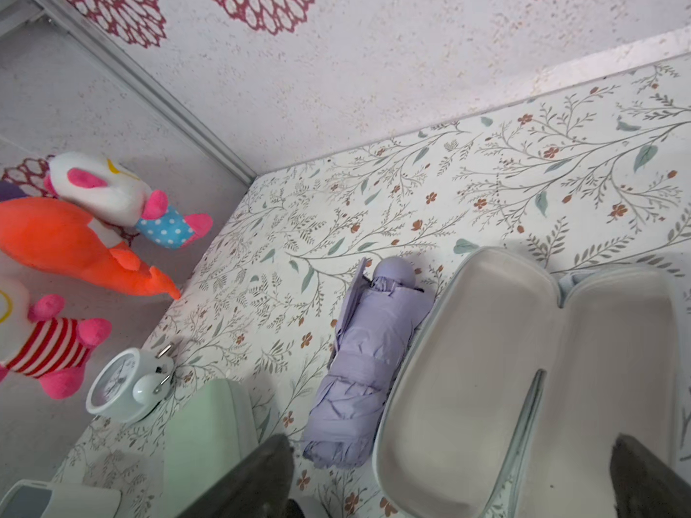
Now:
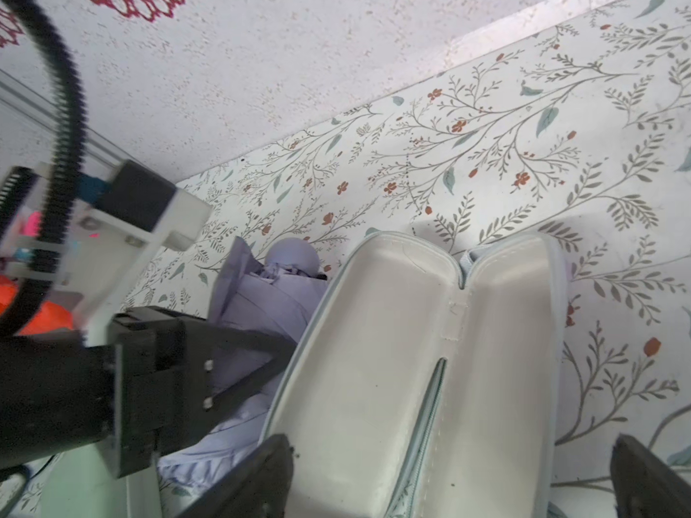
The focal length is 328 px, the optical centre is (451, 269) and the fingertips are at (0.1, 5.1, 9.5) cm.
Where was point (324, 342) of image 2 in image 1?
[432, 346]
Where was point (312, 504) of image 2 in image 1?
[417, 483]
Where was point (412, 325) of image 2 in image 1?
[512, 336]
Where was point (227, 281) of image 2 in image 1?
[353, 293]
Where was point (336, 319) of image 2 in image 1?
[442, 326]
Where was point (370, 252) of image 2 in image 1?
[474, 266]
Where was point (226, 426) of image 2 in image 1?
[356, 415]
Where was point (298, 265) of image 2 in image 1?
[403, 278]
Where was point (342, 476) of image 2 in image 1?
[443, 463]
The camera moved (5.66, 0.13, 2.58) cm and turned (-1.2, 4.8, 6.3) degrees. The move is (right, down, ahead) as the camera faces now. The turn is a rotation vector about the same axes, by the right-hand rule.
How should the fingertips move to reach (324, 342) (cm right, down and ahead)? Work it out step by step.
Match in image 1: (432, 346)
Lens distortion: small
Corrected for the turn = (432, 346) rotated by (1.2, -4.8, -6.3) degrees = (413, 342)
Parallax in x = 413 − 324 = 89 px
Pixels from centre = 413 − 451 = -38 px
Depth = (focal length × move right − pixels from centre × move ahead) ÷ parallax = (328 × 5.66 − (-38) × 2.58) ÷ 89 = (1856.48 − (-98.04)) ÷ 89 = 1954.52 ÷ 89 = 22.0 cm
Right of the camera ≈ -8.5 cm
Down from the camera ≈ 4.6 cm
From the fingertips = (right, down, depth) − fingertips = (-8.5, 4.6, 22.0) − (0.1, 5.1, 9.5) = (-8.6, -0.5, 12.5) cm
If I closed now, would that point be between the fingertips? no
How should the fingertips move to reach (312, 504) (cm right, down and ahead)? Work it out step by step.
Match in image 1: (417, 483)
Lens distortion: small
Corrected for the turn = (417, 483) rotated by (1.2, -4.8, -6.3) degrees = (413, 479)
Parallax in x = 413 − 312 = 101 px
Pixels from centre = 413 − 451 = -38 px
Depth = (focal length × move right − pixels from centre × move ahead) ÷ parallax = (328 × 5.66 − (-38) × 2.58) ÷ 101 = (1856.48 − (-98.04)) ÷ 101 = 1954.52 ÷ 101 = 19.4 cm
Right of the camera ≈ -8.3 cm
Down from the camera ≈ 13.0 cm
From the fingertips = (right, down, depth) − fingertips = (-8.3, 13.0, 19.4) − (0.1, 5.1, 9.5) = (-8.4, 7.9, 9.9) cm
If I closed now, would that point be between the fingertips? no
